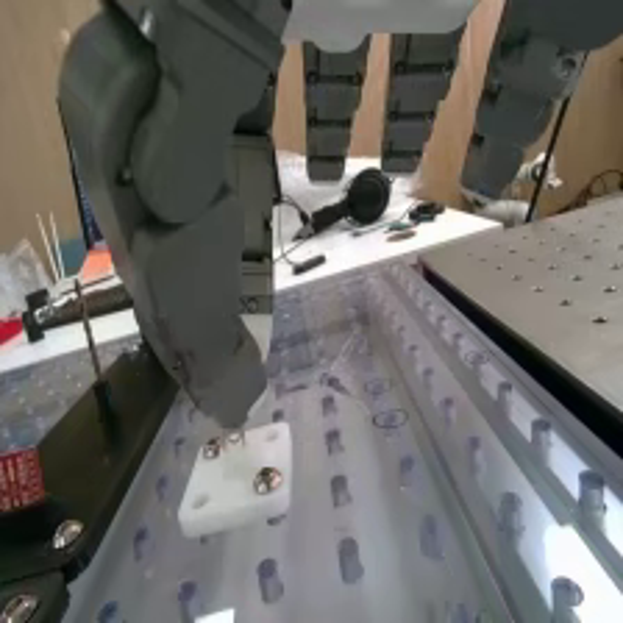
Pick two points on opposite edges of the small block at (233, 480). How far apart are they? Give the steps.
Real span: about 4.1 cm
Edge pixels: (184, 491), (290, 468)
Span in the image = sqrt((290 - 184)^2 + (491 - 468)^2) = 108 px
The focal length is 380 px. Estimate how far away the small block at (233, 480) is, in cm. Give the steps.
Depth = focal length * real span / span in the image = 380 * 4.1 / 108 = 14.4 cm
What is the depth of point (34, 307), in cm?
97.0
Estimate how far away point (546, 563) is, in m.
0.097
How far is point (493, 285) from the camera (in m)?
0.261
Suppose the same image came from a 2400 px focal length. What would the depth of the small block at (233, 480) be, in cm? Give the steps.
Depth = focal length * real span / span in the image = 2400 * 4.1 / 108 = 91.1 cm
